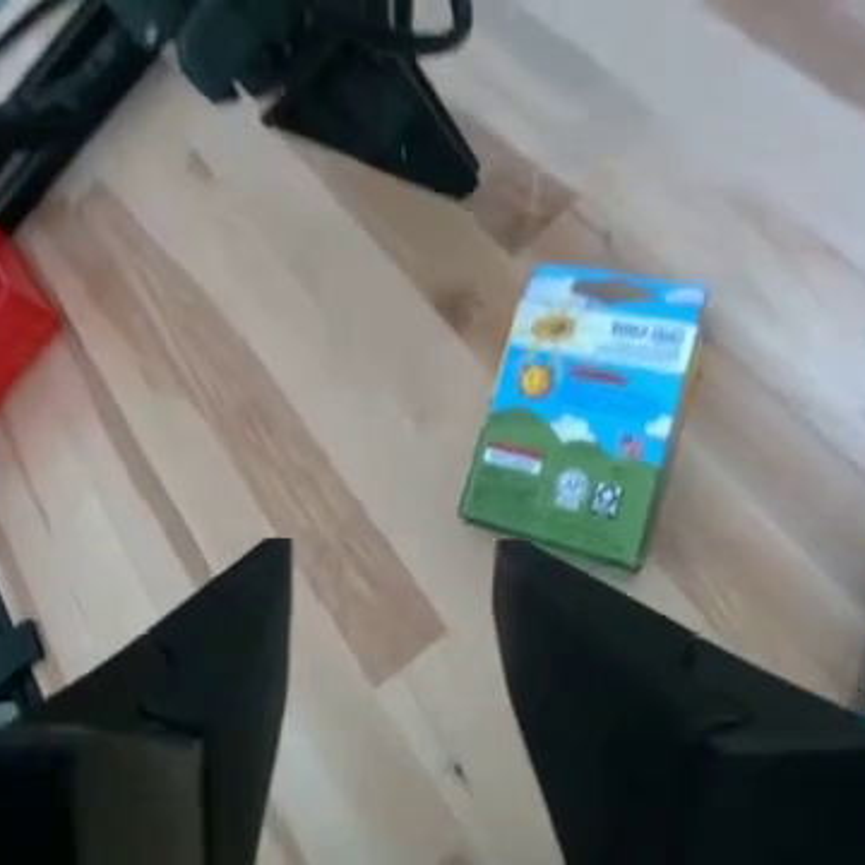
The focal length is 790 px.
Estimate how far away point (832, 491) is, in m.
0.290
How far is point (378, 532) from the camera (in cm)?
37.7
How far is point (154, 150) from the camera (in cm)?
49.9
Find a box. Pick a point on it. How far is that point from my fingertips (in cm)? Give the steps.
Where the fingertips would meet: at (396, 569), depth ≈ 10.9 cm
Box: at (594, 376), depth ≈ 31.1 cm
Ahead = object depth - fingertip depth = 31.1 - 10.9 = 20.2 cm
Right of the fingertips ≈ 9.9 cm
Down from the fingertips ≈ -4.3 cm
Straight-line distance = sqrt(ahead^2 + right^2 + down^2) = sqrt(20.2^2 + 9.9^2 + (-4.3)^2) = 22.9 cm
